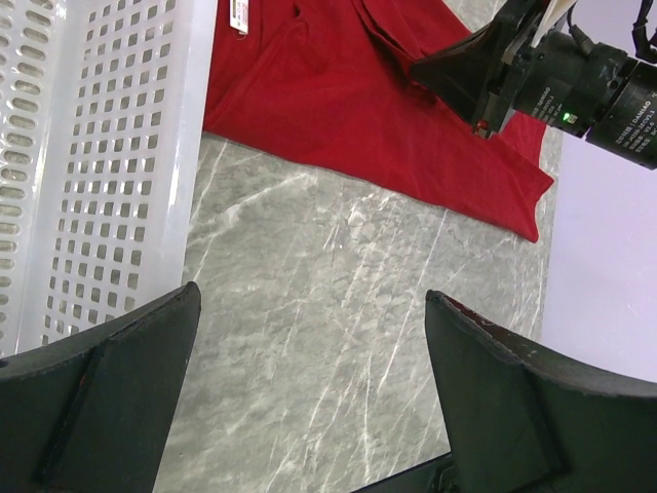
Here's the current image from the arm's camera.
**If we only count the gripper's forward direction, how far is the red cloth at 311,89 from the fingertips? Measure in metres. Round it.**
0.24 m or so.

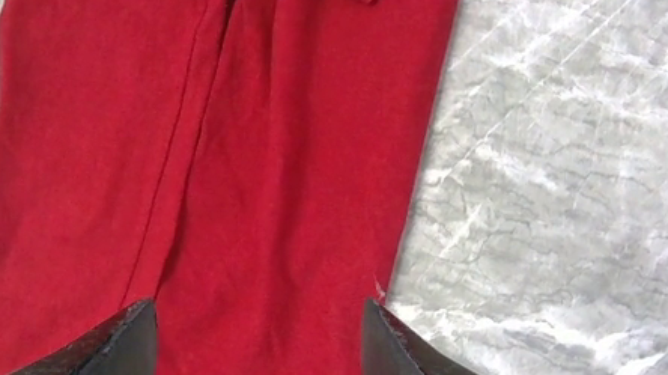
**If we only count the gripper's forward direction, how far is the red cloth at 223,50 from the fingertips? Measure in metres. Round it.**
0.17 m or so.

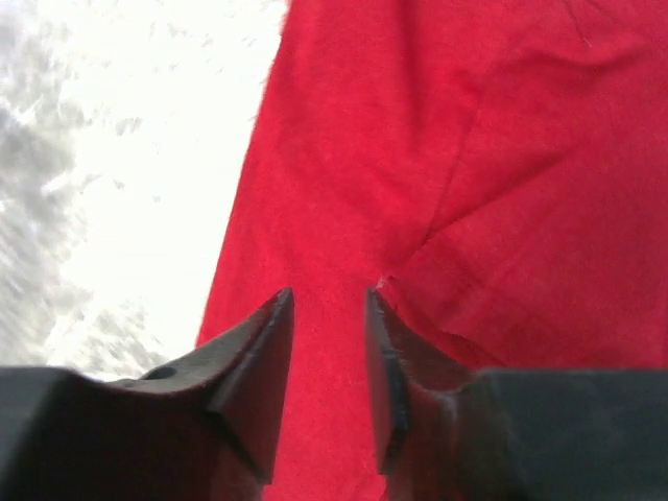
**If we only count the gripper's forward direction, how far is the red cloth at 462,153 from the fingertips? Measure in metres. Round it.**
0.06 m or so.

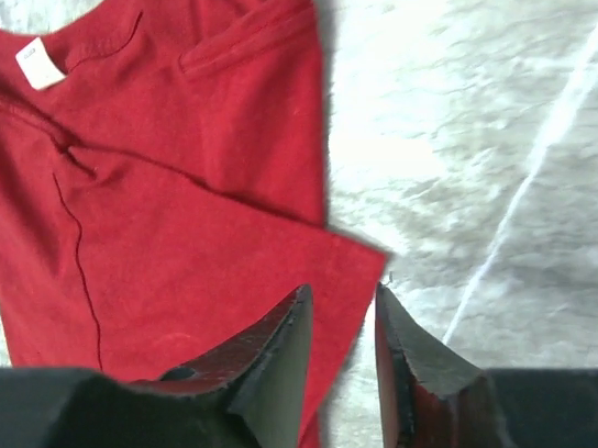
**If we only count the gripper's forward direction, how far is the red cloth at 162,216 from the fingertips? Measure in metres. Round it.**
0.07 m or so.

